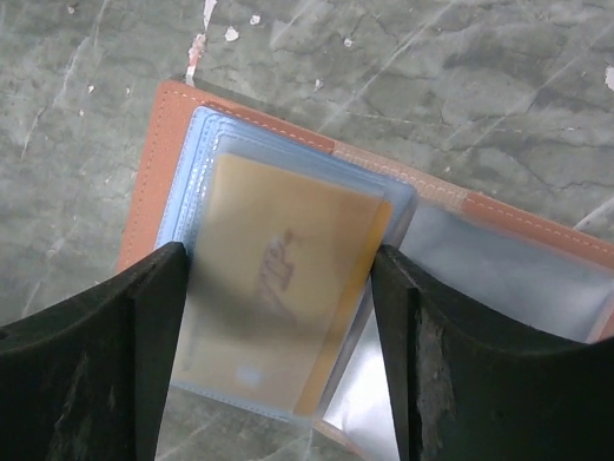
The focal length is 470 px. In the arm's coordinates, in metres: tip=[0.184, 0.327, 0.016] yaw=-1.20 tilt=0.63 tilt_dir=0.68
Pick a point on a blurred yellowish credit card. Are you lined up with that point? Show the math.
Blurred yellowish credit card: at (291, 213)
Spot straight below the gripper: (289, 250)
Gap right in the image ≈ 0.002 m
Gap up in the image ≈ 0.013 m
Image right, in the arm's axes = (cos(yaw), sin(yaw)) = (cos(-1.20), sin(-1.20)) = (0.362, -0.932)
Image up, in the arm's axes = (-sin(yaw), cos(yaw)) = (0.932, 0.362)
Move = gap right · image right + gap up · image up = 0.002 · (0.362, -0.932) + 0.013 · (0.932, 0.362) = (0.013, 0.003) m
Target = tip + move = (0.184, 0.327) + (0.013, 0.003) = (0.197, 0.330) m
Distance to move = √(0.013² + 0.003²) = 0.013 m
Lined up (within 0.02 m)? 0.013 < 0.02, so yes
